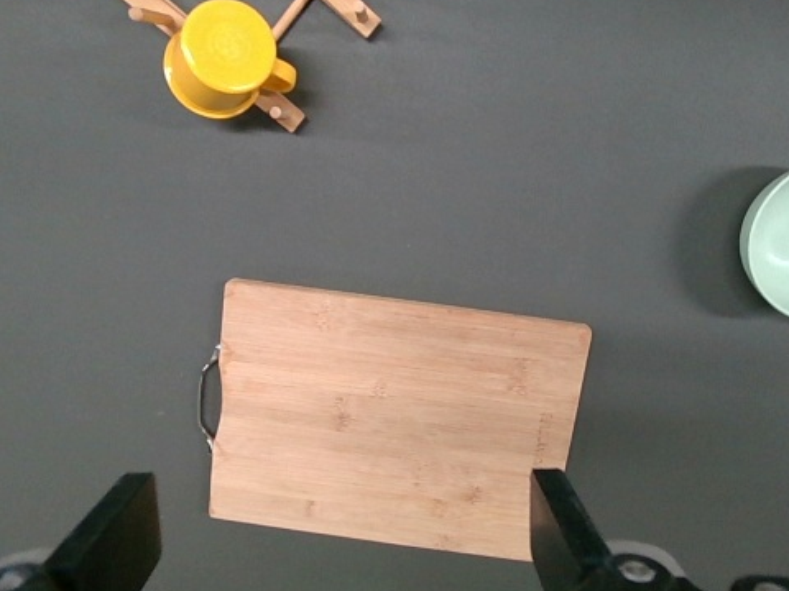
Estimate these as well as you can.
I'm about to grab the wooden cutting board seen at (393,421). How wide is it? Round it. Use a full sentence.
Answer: The span of the wooden cutting board seen at (393,421) from edge to edge is 33 centimeters.
